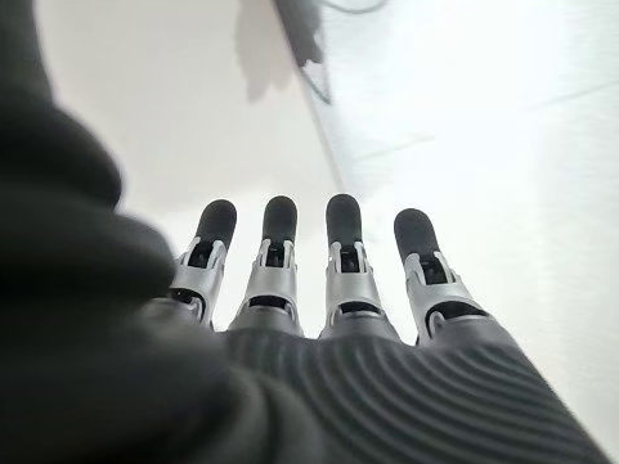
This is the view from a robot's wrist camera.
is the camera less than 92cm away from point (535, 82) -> Yep.
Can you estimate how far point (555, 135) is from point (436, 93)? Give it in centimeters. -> 16.1cm.
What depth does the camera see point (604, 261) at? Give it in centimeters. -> 58.9cm.
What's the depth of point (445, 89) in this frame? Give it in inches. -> 20.8in.
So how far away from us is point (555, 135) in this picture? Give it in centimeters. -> 52.6cm.
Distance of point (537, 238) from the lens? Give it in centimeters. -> 59.3cm.
